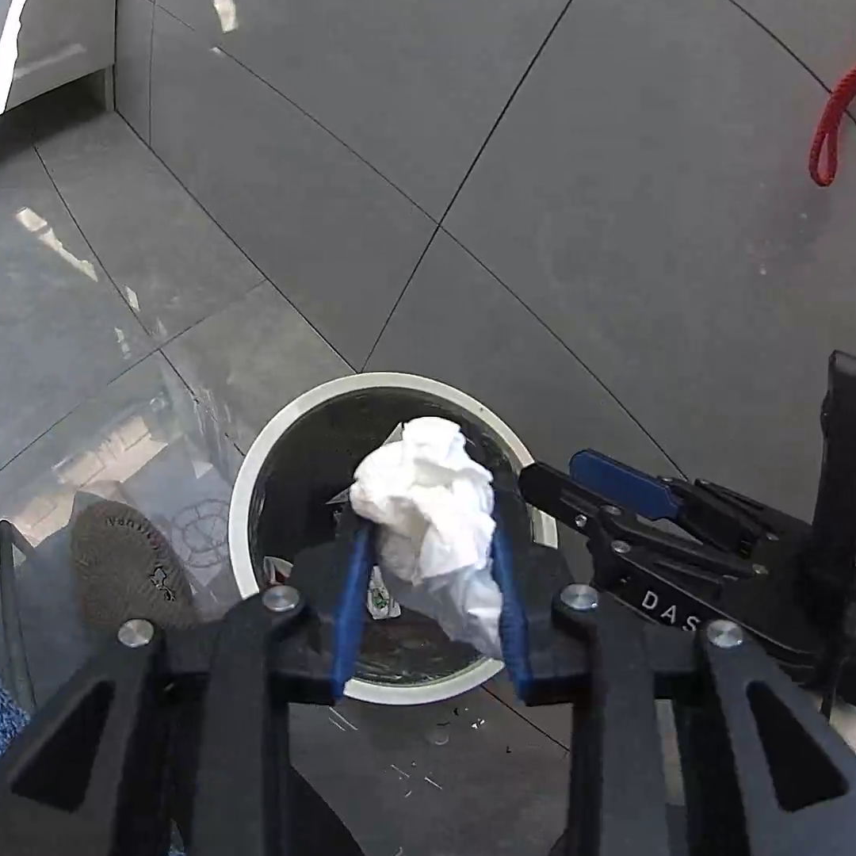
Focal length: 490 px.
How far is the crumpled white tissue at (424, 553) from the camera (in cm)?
10.4
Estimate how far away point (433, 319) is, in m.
0.505
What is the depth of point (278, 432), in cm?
32.4
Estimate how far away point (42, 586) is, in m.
0.391
